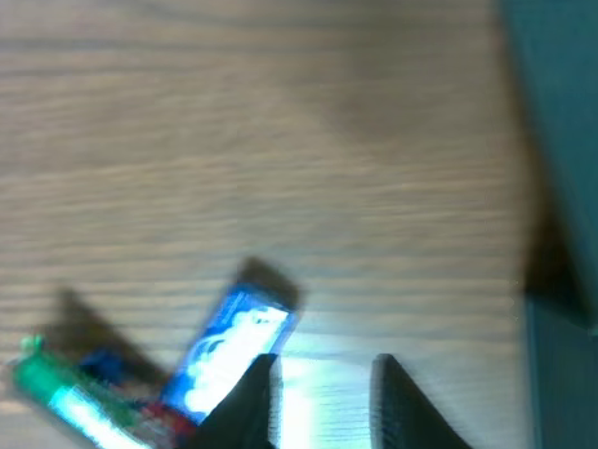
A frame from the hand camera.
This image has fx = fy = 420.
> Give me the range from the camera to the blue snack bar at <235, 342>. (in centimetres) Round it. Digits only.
23
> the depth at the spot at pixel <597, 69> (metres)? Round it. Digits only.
0.20
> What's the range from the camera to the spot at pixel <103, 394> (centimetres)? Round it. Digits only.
23
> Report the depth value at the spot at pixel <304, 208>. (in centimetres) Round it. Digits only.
24
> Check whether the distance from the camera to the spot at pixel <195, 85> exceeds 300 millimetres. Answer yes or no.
no
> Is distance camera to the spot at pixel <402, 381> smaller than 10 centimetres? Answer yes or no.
yes
